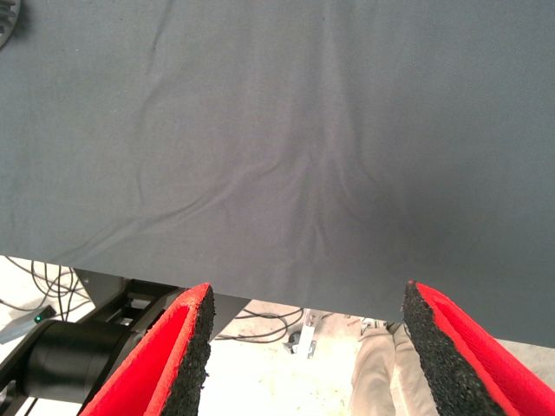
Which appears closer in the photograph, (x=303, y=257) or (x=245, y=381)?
(x=303, y=257)

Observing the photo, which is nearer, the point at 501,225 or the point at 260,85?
the point at 260,85

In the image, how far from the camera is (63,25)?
0.246m

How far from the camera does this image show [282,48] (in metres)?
0.250

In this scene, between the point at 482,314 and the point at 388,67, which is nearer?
the point at 388,67

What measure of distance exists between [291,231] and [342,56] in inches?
5.91

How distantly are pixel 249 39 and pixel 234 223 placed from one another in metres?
0.150

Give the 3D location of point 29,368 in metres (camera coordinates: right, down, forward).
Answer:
(-0.392, 0.242, 0.517)

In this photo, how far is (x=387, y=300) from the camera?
329 millimetres

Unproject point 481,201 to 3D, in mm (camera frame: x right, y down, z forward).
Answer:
(177, -11, 291)

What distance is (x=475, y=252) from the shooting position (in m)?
0.309

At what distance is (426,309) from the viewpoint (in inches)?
3.28

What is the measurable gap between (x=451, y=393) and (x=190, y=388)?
2.22 inches

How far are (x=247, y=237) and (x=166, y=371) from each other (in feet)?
0.800

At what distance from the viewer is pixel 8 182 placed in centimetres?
29.1

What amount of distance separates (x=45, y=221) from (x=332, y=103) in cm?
27.7

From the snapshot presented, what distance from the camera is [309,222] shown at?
0.990 feet

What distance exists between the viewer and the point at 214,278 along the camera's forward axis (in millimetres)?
324

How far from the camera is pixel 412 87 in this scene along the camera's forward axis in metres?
0.258

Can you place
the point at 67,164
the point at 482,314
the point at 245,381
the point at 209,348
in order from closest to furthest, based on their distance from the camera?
the point at 209,348 < the point at 67,164 < the point at 482,314 < the point at 245,381

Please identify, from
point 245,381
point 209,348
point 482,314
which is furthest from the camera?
point 245,381

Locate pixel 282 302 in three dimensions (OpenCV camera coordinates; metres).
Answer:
(0.002, 0.088, 0.333)

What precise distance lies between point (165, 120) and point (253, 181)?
0.087 meters
